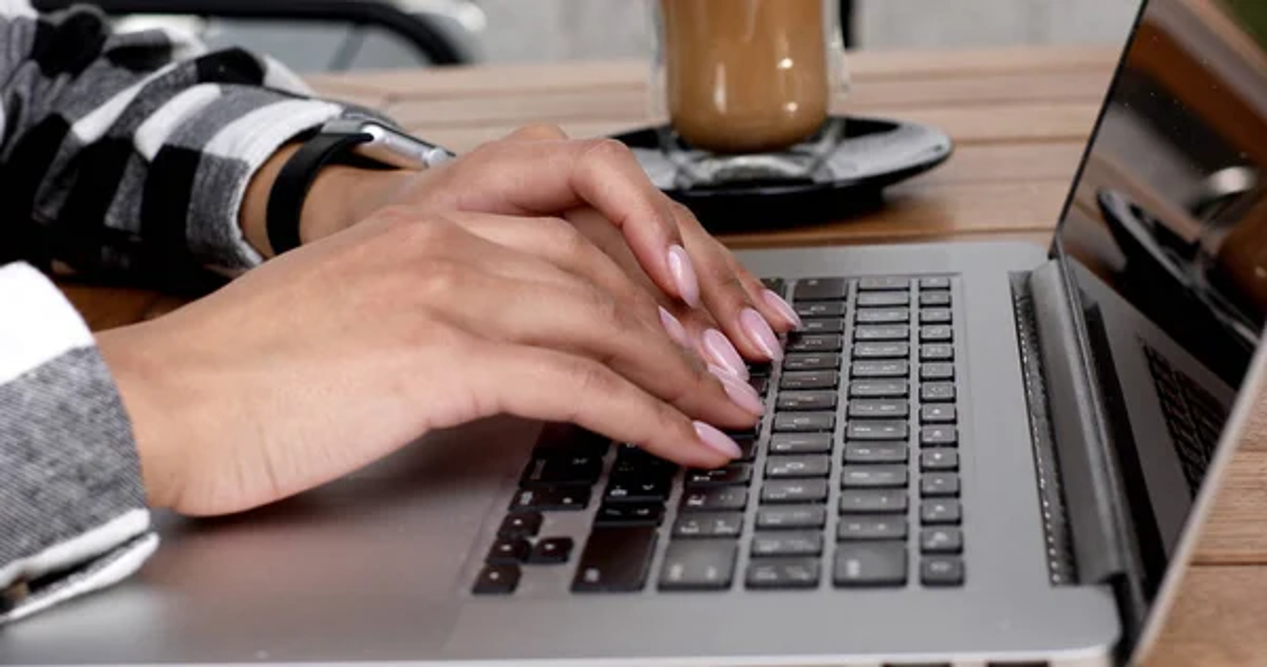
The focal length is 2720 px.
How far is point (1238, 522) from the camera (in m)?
0.694
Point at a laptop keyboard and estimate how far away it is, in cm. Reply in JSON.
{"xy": [790, 471], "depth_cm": 69.1}
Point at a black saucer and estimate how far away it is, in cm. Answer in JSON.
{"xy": [818, 193], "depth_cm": 97.6}
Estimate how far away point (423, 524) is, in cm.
67.5
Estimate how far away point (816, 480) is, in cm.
68.2
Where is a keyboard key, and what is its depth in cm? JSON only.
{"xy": [615, 560], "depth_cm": 64.5}
